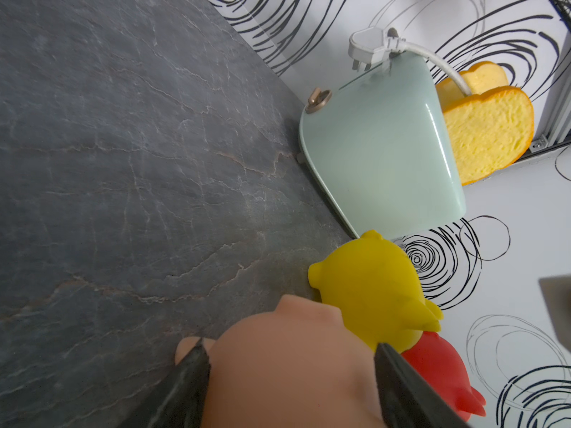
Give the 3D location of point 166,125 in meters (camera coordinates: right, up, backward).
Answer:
(-0.085, 0.059, -0.174)

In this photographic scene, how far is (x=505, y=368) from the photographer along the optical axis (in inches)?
23.44

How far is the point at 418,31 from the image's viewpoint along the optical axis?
0.369 m

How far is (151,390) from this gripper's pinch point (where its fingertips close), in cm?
8.1

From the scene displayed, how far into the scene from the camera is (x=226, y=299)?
172 mm

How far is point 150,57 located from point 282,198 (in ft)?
0.525

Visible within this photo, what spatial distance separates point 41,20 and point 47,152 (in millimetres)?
72

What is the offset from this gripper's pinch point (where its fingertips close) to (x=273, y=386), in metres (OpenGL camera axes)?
(-0.006, -0.008, 0.006)

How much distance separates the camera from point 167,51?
0.194 metres

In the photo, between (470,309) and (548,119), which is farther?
(470,309)

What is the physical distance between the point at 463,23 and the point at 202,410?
53.2 cm

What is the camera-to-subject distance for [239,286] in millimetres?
186

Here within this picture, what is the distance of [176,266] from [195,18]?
0.227 metres

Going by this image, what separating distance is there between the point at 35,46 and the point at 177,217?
4.13 inches

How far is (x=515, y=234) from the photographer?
0.642m

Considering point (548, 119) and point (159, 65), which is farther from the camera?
point (548, 119)

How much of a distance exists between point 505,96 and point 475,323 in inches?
25.32

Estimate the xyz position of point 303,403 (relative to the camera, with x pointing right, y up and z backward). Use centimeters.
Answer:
(0.7, -6.3, -8.4)

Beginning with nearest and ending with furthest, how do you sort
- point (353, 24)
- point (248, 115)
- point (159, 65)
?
1. point (159, 65)
2. point (248, 115)
3. point (353, 24)

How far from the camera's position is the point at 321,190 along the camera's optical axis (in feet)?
1.182

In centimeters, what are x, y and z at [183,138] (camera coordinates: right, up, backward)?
(-7.7, 5.3, -18.3)

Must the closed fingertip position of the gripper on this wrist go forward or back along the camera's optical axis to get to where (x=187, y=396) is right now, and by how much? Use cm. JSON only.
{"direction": "back", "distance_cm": 2.0}

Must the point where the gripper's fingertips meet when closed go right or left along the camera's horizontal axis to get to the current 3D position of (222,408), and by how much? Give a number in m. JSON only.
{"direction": "left", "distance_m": 0.025}

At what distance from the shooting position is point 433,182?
286 mm

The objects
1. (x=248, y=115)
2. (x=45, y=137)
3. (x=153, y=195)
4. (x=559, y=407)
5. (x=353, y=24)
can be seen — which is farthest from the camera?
(x=559, y=407)

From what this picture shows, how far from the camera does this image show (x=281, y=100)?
337 mm

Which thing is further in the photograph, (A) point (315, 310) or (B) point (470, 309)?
(B) point (470, 309)
